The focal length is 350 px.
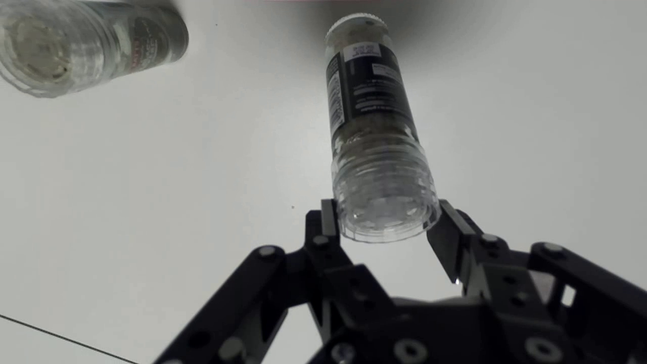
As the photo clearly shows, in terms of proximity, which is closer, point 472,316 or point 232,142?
point 472,316

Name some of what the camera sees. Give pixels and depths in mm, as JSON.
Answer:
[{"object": "bottle", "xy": [375, 101], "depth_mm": 161}]

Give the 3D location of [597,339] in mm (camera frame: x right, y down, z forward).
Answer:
(83, 47, 103)

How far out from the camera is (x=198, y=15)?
26.7 cm

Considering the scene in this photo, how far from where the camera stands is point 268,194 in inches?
13.06

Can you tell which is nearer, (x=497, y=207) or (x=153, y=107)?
(x=153, y=107)

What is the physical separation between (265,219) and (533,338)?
289mm

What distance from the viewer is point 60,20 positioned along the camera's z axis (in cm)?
16.1

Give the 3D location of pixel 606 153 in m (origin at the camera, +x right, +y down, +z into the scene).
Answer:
(0.248, -0.024, 0.298)

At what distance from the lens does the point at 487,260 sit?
0.111 meters

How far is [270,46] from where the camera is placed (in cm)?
27.4

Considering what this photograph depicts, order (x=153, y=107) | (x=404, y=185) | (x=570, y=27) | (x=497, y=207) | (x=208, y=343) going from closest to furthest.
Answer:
(x=208, y=343) → (x=404, y=185) → (x=570, y=27) → (x=153, y=107) → (x=497, y=207)

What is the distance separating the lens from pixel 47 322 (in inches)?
16.72

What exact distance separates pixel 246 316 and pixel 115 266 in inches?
14.06

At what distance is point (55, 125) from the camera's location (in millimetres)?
314

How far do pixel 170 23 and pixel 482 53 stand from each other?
236 mm

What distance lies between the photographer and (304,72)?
0.921 feet

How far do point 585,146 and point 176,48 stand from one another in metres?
0.344
